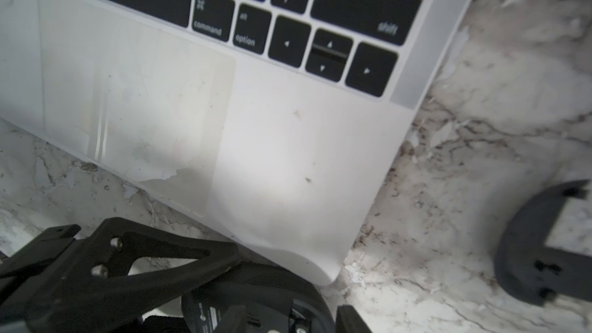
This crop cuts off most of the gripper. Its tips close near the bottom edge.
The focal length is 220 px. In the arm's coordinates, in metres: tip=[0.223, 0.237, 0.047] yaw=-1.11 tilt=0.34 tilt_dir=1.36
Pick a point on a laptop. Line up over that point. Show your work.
Laptop: pixel (247, 106)
Where the gripper would land: (305, 291)
Error right in the picture ≈ -0.035 m
Error up in the picture ≈ 0.085 m
Picture right, in the arm's axes = (cos(yaw), sin(yaw)) = (cos(-1.11), sin(-1.11)) = (0.445, -0.896)
Picture up, in the arm's axes = (-sin(yaw), cos(yaw)) = (0.896, 0.445)
Move = error right × picture right + error up × picture up = -0.035 × (0.445, -0.896) + 0.085 × (0.896, 0.445) = (0.061, 0.069) m
Target = tip + move = (0.223, 0.237) + (0.061, 0.069) = (0.284, 0.306) m
Length of the move = √(0.061² + 0.069²) = 0.092 m
Lined up already (within 0.02 m)? 0.092 ≥ 0.02, so no
